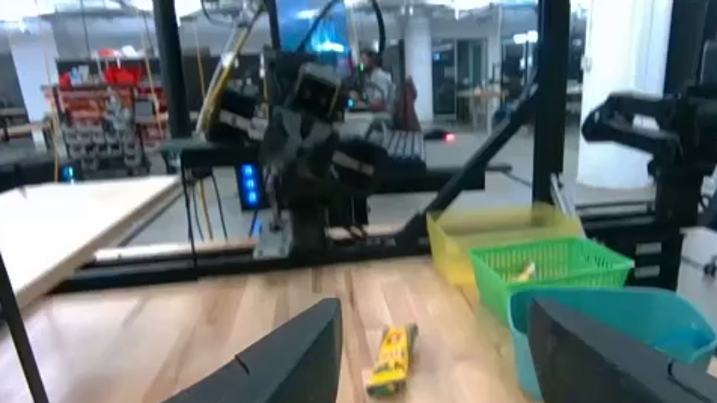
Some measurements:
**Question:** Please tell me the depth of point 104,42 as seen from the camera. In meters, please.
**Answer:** 4.26 metres

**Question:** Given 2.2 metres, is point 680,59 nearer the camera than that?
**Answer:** No

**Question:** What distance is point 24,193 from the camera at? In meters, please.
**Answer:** 0.63 metres

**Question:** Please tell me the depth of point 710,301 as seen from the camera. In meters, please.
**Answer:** 2.19 metres

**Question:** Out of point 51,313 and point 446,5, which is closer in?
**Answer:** Point 51,313

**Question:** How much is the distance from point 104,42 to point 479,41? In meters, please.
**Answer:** 3.11 metres

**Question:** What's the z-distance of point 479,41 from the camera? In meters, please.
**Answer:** 4.07 metres

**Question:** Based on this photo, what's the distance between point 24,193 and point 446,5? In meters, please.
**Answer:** 3.87 metres

